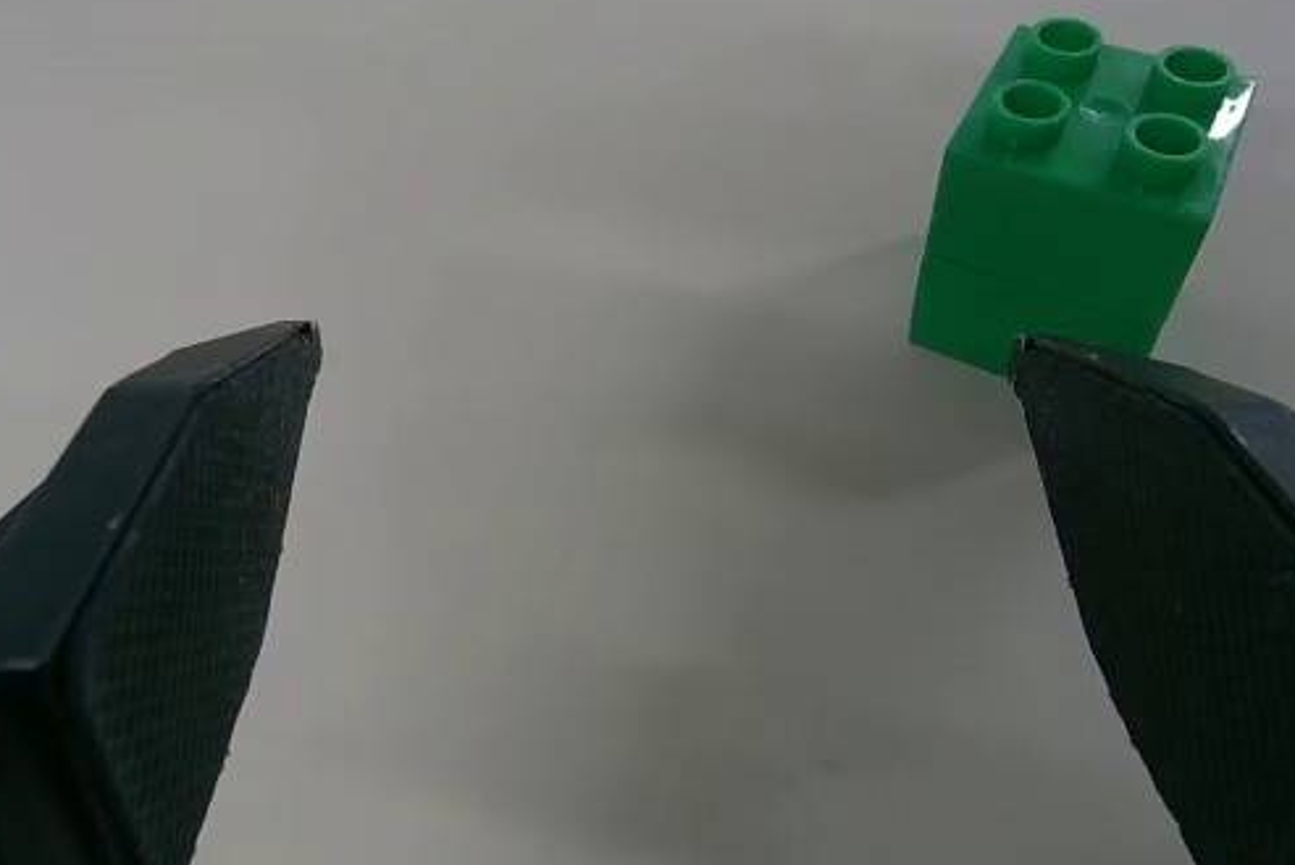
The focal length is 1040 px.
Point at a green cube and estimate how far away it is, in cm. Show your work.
Location: (1080, 195)
Edge pixels: (943, 158), (1200, 244)
Size in pixels = sqrt((1200 - 943)^2 + (244 - 158)^2) = 271 px
Real size ≈ 3.2 cm
Distance = focal length * real size / size in pixels = 1040 * 3.2 / 271 = 12.3 cm
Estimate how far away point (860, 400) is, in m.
0.152
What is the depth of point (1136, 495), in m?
0.079
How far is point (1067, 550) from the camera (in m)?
0.089
